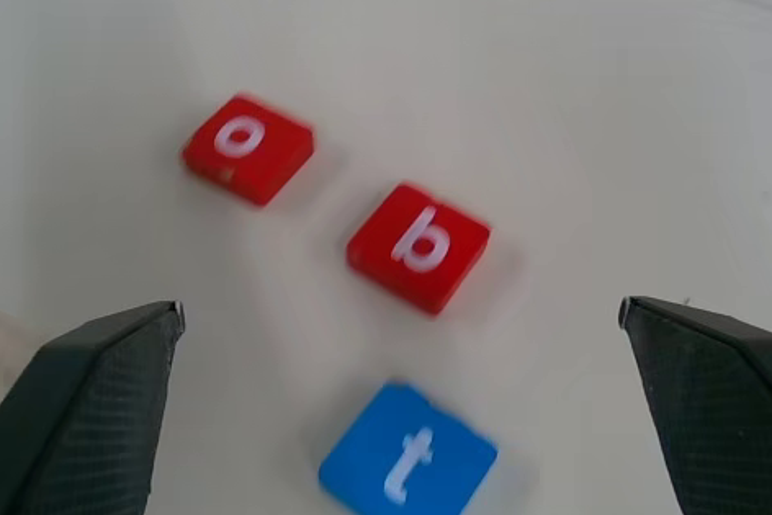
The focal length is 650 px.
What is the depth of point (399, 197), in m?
0.193
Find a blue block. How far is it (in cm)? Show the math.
Location: (409, 465)
Edge pixels: (349, 428), (463, 508)
Apparent size = sqrt((463 - 349)^2 + (508 - 428)^2) = 139 px
Actual size ≈ 3.1 cm
Depth = focal length * actual size / apparent size = 650 * 3.1 / 139 = 14.5 cm
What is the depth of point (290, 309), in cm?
17.8
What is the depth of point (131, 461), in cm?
8.1
